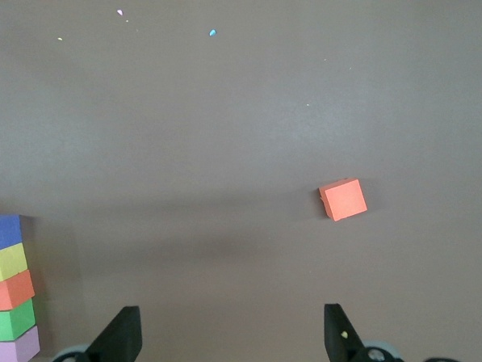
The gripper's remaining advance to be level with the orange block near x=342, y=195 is 0.392 m.
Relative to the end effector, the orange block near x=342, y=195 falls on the right.
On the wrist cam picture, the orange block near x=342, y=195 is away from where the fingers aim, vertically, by 0.013 m up.
